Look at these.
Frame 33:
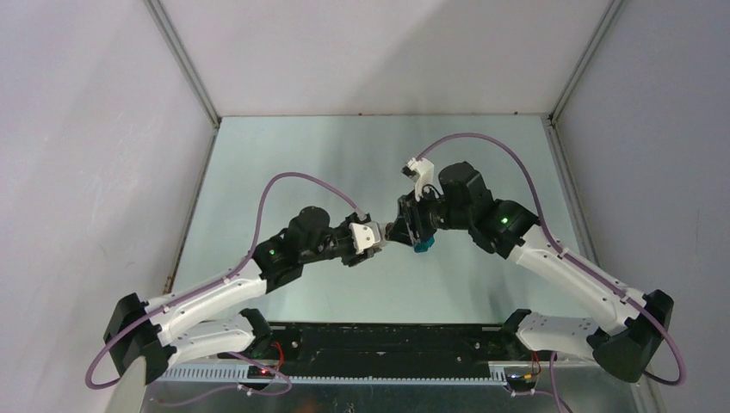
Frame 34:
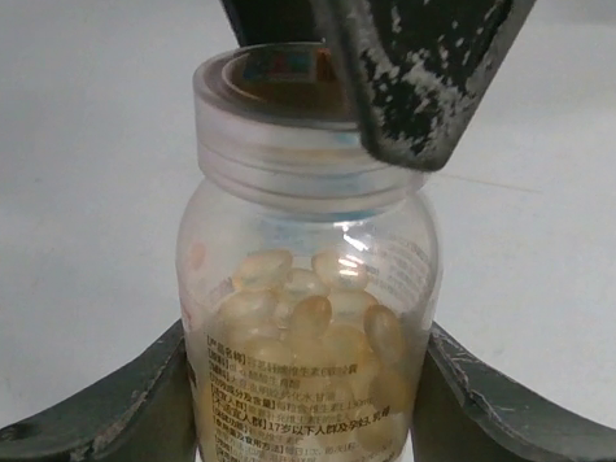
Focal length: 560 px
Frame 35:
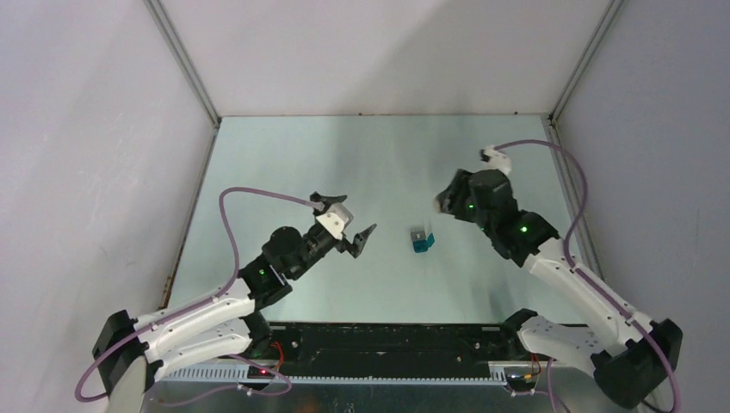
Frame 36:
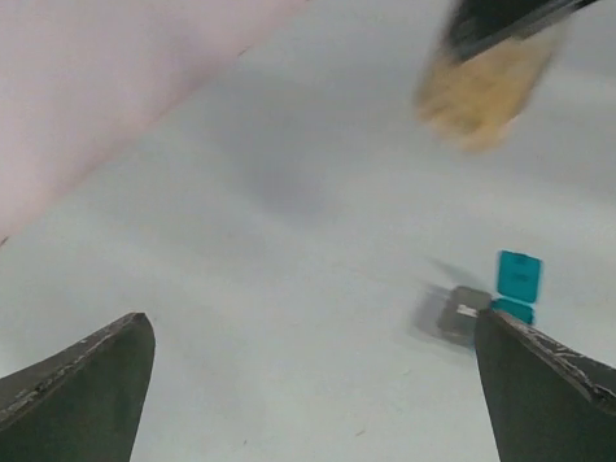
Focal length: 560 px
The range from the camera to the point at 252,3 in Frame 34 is 0.100 m.
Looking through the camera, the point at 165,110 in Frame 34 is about 0.430 m away.
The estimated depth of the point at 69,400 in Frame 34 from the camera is 0.089 m.
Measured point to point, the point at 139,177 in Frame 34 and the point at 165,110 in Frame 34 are 0.055 m apart.
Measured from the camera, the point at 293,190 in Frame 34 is 0.085 m away.
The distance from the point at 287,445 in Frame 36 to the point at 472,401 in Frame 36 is 0.129 m.
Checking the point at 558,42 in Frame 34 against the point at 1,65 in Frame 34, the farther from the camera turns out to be the point at 1,65 in Frame 34.
